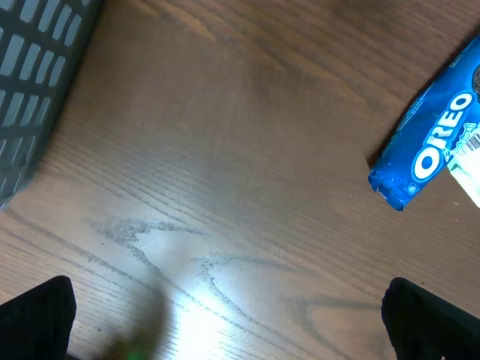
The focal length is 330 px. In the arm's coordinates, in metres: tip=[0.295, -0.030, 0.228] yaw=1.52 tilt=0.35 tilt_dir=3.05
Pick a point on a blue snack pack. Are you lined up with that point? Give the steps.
Blue snack pack: pixel (445, 113)
Where the gripper would land: (222, 188)
Error right in the picture ≈ 0.203 m
Error up in the picture ≈ 0.076 m
Picture right, in the arm's axes = (cos(yaw), sin(yaw)) = (cos(1.52), sin(1.52)) = (0.051, 0.999)
Picture up, in the arm's axes = (-sin(yaw), cos(yaw)) = (-0.999, 0.051)
Move = error right · picture right + error up · picture up = 0.203 · (0.051, 0.999) + 0.076 · (-0.999, 0.051) = (-0.066, 0.207) m
Goal = tip + move = (0.295, -0.030) + (-0.066, 0.207) = (0.229, 0.177) m
Length of the move = √((-0.066)² + 0.207²) = 0.217 m
Lined up (within 0.02 m)? 0.217 ≥ 0.02, so no
